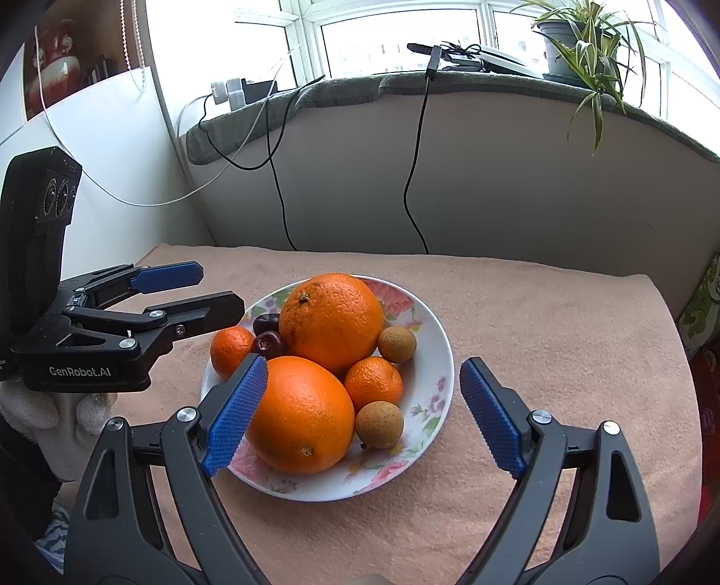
<question>Find which of point (293, 96) and point (254, 308) lies farther from the camera.</question>
<answer>Point (293, 96).</answer>
<question>Find which of point (149, 216) and point (535, 105) lies farther from the camera.</question>
<answer>Point (149, 216).</answer>
<question>Find which of point (197, 390) and point (127, 308) lies farther from the camera.</question>
<answer>Point (127, 308).</answer>
<question>What depth does the camera see point (306, 376) at?</question>
<answer>Around 5.2 inches.</answer>
<question>How long would a straight line from point (254, 308) to point (197, 390) be?</question>
<answer>Around 3.8 inches.</answer>
<question>What is the direct line distance between point (306, 376) and point (293, 96)?</question>
<answer>Around 15.3 inches.</answer>
<question>Length of the straight line joining point (127, 308) and point (535, 105)?</question>
<answer>Around 25.7 inches.</answer>
